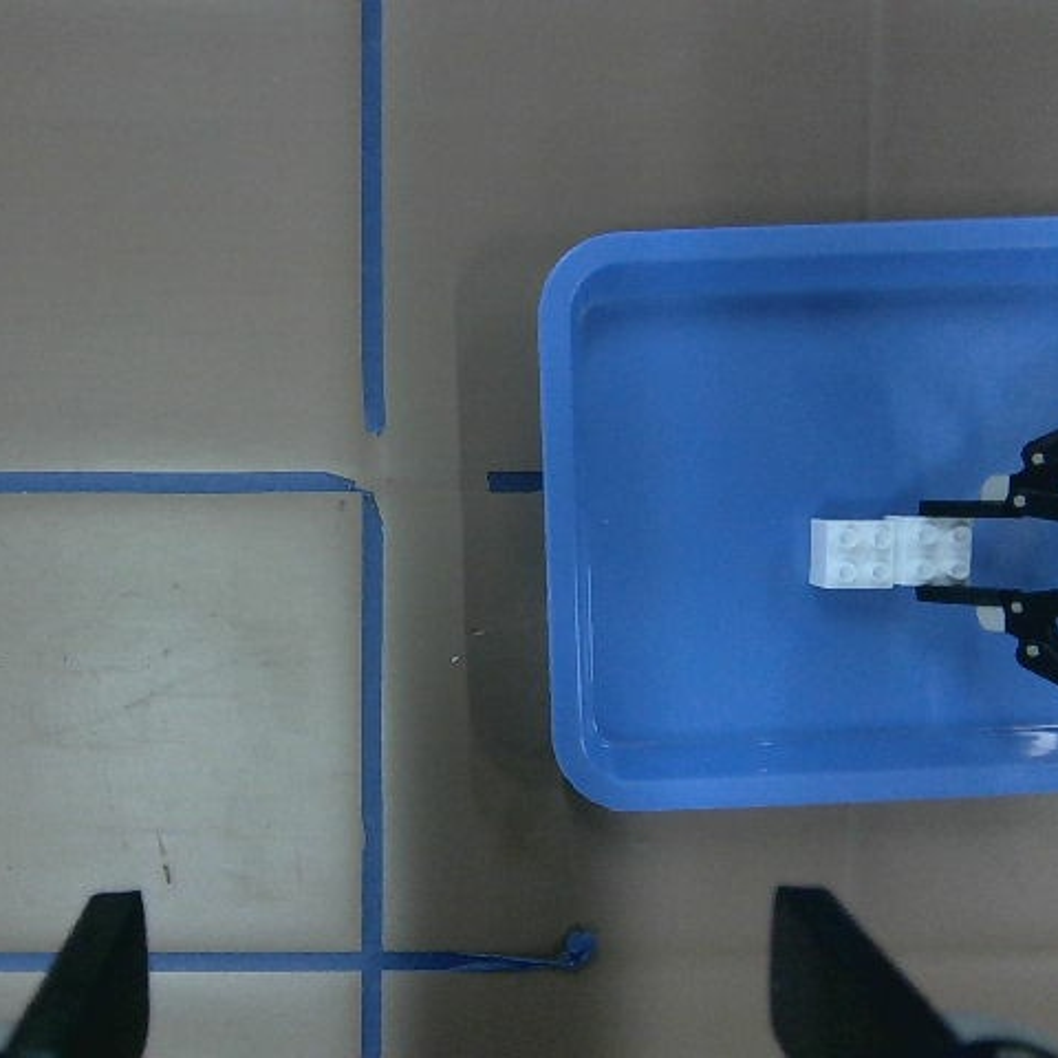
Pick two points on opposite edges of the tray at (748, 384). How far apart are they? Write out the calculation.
Physical span ~ 26.5 cm
Edges: (810, 227), (827, 800)
Span in the image = sqrt((827 - 810)**2 + (800 - 227)**2) = 573 px
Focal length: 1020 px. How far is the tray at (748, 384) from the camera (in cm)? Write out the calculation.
Depth = focal length * physical span / span in the image = 1020 * 26.5 / 573 = 47.2 cm
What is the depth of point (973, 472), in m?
0.499
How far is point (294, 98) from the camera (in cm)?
48.9
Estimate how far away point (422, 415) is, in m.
0.498
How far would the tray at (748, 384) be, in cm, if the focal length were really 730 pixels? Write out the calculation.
Depth = focal length * physical span / span in the image = 730 * 26.5 / 573 = 33.8 cm
